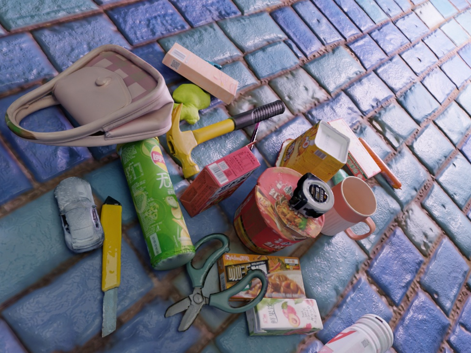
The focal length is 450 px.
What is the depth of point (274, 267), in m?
0.749
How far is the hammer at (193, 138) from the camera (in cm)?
87.9
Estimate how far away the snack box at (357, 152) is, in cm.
103.2
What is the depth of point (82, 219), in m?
0.642
